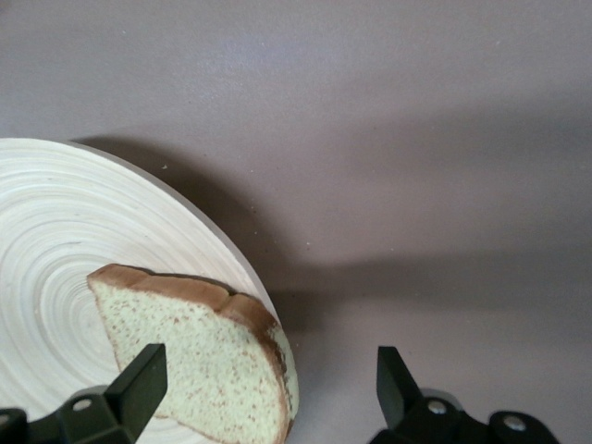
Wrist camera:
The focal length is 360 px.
Please state where the bread is relative to the camera as three numbers (x, y, z) in cm, using axes x right, y down, z forward. Answer: -4.0, 9.7, 21.7
